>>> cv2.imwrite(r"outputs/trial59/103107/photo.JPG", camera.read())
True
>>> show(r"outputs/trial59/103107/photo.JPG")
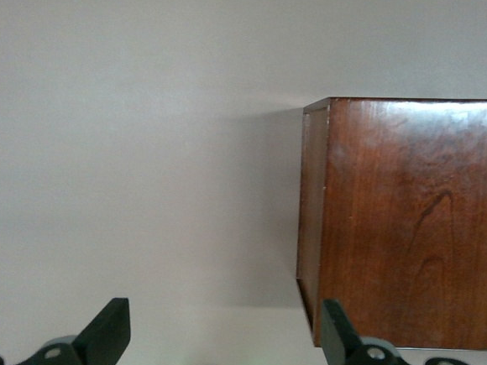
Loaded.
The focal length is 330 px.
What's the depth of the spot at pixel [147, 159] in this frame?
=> 631 mm.
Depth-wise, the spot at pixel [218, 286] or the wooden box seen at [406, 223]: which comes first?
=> The wooden box seen at [406, 223].
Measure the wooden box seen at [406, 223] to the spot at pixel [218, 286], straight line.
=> 398 mm.
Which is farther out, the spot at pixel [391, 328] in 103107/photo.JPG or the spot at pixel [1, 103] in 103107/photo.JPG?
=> The spot at pixel [1, 103] in 103107/photo.JPG.
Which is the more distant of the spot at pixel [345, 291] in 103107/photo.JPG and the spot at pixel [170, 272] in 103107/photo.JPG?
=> The spot at pixel [170, 272] in 103107/photo.JPG.
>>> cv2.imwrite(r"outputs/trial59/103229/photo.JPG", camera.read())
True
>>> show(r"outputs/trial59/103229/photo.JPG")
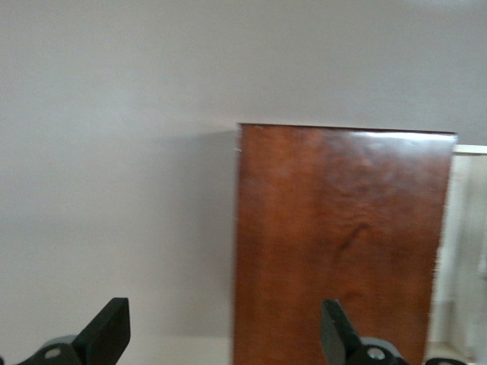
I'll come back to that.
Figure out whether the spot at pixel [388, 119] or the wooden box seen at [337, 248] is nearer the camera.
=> The wooden box seen at [337, 248].
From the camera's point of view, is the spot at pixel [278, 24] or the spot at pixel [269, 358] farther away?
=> The spot at pixel [278, 24].
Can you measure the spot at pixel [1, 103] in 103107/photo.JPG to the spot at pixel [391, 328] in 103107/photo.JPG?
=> 776 mm.
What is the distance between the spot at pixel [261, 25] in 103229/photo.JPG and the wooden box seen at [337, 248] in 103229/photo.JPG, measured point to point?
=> 400 mm.
